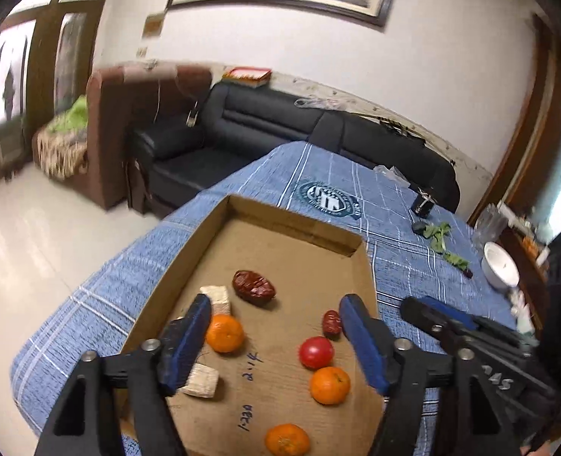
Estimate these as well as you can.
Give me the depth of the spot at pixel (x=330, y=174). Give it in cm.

Around 58.1 centimetres.

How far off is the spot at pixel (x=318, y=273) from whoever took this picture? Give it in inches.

Around 11.3 inches.

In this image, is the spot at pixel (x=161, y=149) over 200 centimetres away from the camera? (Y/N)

N.

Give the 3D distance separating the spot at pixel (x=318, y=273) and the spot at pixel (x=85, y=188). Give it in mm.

Around 1704 millimetres.

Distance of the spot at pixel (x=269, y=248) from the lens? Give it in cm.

Around 29.9 centimetres.

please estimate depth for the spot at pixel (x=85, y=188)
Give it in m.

Around 1.183 metres.

